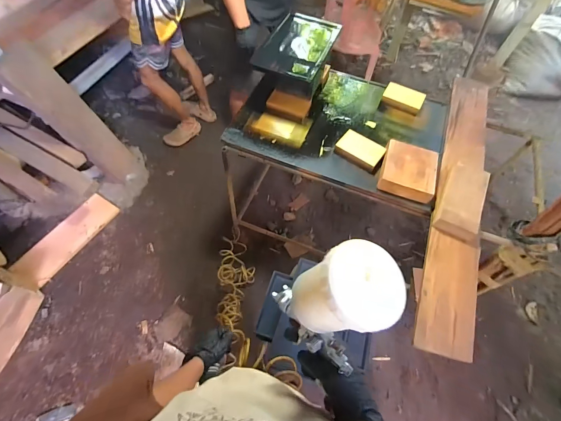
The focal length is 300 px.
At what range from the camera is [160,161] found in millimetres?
2074

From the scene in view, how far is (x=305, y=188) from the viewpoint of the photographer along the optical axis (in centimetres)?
202.5

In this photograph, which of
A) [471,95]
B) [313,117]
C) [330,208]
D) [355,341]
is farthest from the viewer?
[330,208]

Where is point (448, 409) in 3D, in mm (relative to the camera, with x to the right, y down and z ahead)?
(825, 977, 1459)

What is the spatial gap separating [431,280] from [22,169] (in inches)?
78.85

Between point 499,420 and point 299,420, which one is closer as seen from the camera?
point 299,420

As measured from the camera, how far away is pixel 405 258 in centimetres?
176.1

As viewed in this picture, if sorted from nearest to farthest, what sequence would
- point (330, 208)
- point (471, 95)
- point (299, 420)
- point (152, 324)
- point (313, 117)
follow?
point (299, 420)
point (313, 117)
point (471, 95)
point (152, 324)
point (330, 208)

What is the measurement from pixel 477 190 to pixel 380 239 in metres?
0.94

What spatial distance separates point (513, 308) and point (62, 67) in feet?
9.06

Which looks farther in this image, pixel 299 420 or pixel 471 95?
pixel 471 95

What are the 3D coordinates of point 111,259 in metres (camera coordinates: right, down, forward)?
(-0.968, 0.282, 1.705)

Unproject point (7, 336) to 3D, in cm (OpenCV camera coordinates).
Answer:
(-129.0, 59.6, 140.6)

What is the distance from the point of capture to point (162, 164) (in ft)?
6.77

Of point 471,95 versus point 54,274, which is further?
point 54,274

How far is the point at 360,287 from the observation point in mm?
320

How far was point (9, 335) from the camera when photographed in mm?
1420

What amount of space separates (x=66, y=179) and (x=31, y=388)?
3.518 ft

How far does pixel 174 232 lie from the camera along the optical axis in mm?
1789

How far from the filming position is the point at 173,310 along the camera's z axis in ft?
5.25

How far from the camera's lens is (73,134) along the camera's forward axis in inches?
63.35

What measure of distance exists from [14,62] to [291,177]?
1490mm

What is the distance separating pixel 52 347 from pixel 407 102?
209.1 cm
